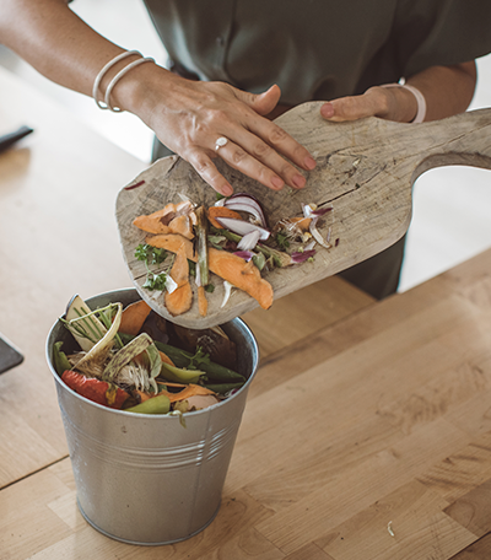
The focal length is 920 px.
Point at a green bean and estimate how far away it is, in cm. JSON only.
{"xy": [205, 367], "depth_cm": 80.1}
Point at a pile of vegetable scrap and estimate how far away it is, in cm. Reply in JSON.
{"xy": [224, 249], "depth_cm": 84.1}
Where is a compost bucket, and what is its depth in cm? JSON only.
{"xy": [150, 453], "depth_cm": 73.2}
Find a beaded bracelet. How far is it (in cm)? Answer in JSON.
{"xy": [115, 77], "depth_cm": 93.3}
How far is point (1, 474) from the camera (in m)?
0.840
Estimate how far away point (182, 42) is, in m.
1.126
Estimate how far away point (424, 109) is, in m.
1.036
